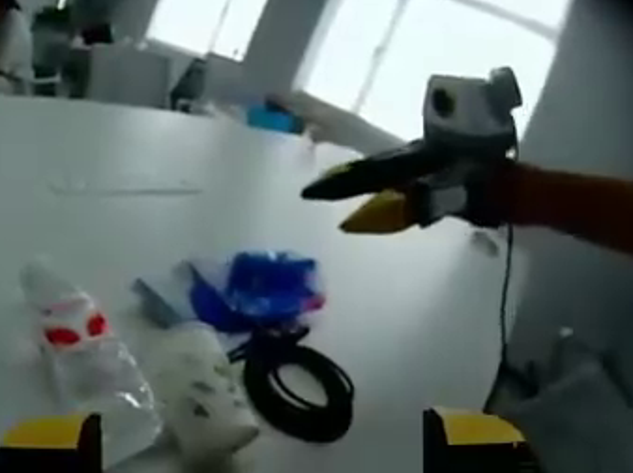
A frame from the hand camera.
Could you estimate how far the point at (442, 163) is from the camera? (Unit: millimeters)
About 322 millimeters.
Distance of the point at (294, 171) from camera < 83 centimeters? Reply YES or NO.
NO.
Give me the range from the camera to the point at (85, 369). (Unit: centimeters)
Estimated at 21.3 centimeters.
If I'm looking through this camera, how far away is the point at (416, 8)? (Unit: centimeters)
Roughly 247.7 centimeters from the viewpoint.
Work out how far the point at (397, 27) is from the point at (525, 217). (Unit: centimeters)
It's about 270.6 centimeters.
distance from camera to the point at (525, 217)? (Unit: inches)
The depth is 13.7 inches.
